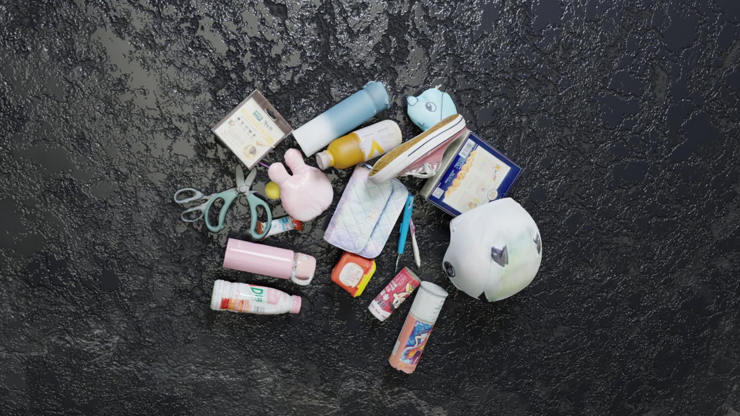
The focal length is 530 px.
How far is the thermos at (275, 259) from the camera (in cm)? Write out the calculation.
Edge pixels: (225, 251), (314, 272)
Real size across the view ≈ 20.3 cm
Size in pixels = √((314 − 225)² + (272 − 251)²) = 91 px
Distance = focal length × real size ÷ size in pixels = 530 × 20.3 ÷ 91 = 118.2 cm
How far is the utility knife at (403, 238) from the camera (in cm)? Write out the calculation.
Edge pixels: (410, 194), (395, 272)
Real size across the view ≈ 18.4 cm
Size in pixels = √((410 − 395)² + (272 − 194)²) = 79 px
Distance = focal length × real size ÷ size in pixels = 530 × 18.4 ÷ 79 = 123.4 cm
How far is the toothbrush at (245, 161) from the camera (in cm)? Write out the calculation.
Edge pixels: (212, 137), (274, 149)
Real size across the view ≈ 13.6 cm
Size in pixels = √((274 − 212)² + (149 − 137)²) = 63 px
Distance = focal length × real size ÷ size in pixels = 530 × 13.6 ÷ 63 = 114.4 cm
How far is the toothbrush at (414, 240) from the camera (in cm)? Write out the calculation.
Edge pixels: (410, 219), (419, 267)
Real size across the view ≈ 11.4 cm
Size in pixels = √((419 − 410)² + (267 − 219)²) = 49 px
Distance = focal length × real size ÷ size in pixels = 530 × 11.4 ÷ 49 = 123.3 cm
